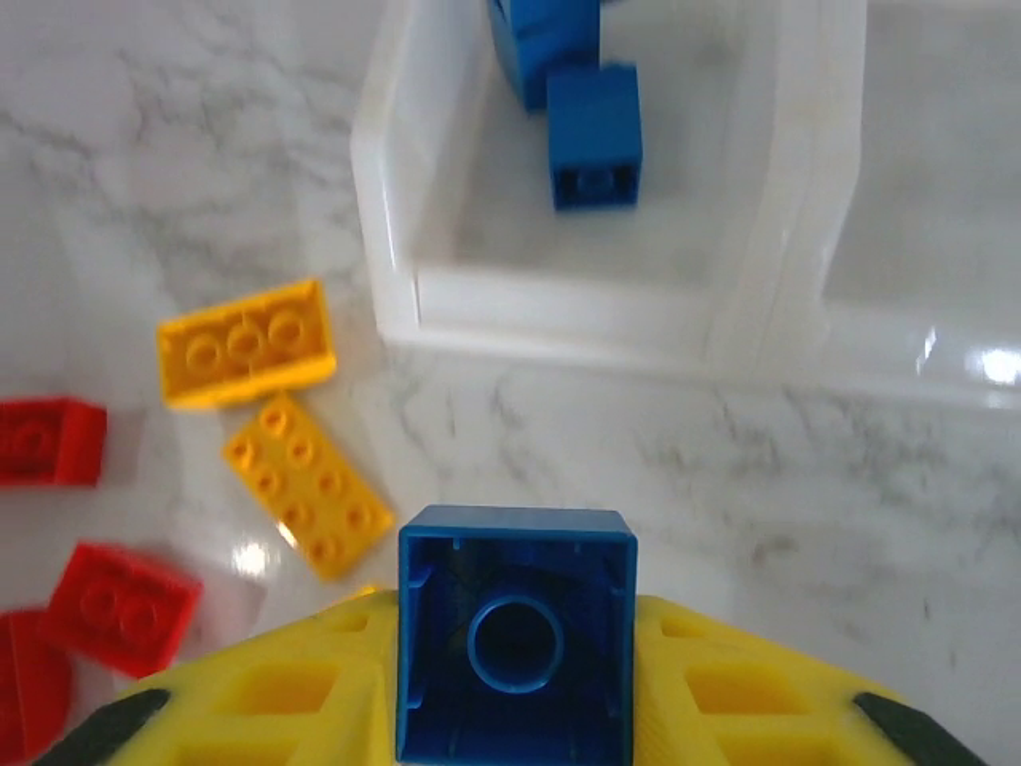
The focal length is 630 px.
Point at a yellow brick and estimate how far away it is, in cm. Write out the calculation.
Pixel: (235, 351)
Opposite edges: (161, 369), (329, 328)
Span in the image = sqrt((329 - 161)^2 + (369 - 328)^2) = 173 px
Real span ≈ 6.4 cm
Depth = focal length * real span / span in the image = 630 * 6.4 / 173 = 23.3 cm
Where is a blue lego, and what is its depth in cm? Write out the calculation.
Pixel: (516, 594)
Opposite edges: (400, 635), (633, 637)
Span in the image = sqrt((633 - 400)^2 + (637 - 635)^2) = 233 px
Real span ≈ 3.1 cm
Depth = focal length * real span / span in the image = 630 * 3.1 / 233 = 8.4 cm
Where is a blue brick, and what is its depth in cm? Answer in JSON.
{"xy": [540, 35], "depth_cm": 21.6}
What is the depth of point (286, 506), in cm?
21.8
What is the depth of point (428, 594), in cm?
9.0
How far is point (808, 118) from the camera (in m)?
0.154
